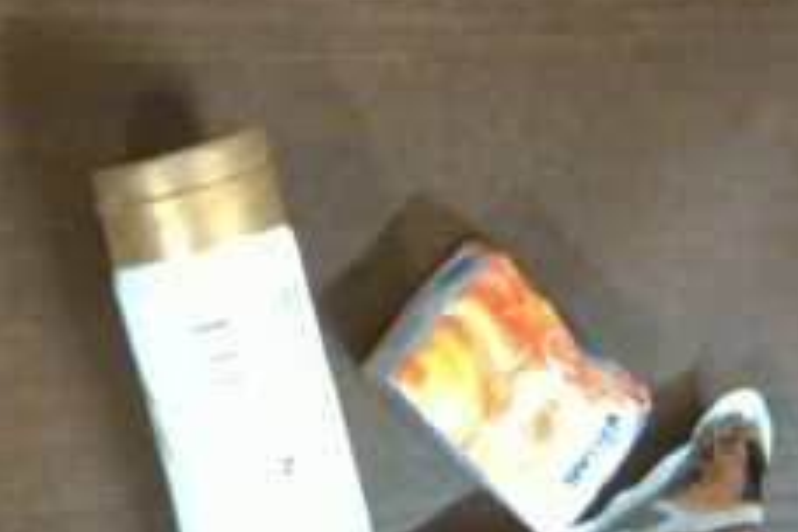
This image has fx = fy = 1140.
Depth to the gold cap at 183,201, please. Reply in plain English.
Answer:
It's roughly 28.4 centimetres from the lens.
How far should the jaws open to grab the gold cap at 183,201? Reply in plain English.
Answer:
Somewhere near 2.7 centimetres.
Before I go further, how long is the gold cap at 183,201? Reply in plain English.
Answer:
Best guess, 4.4 centimetres.
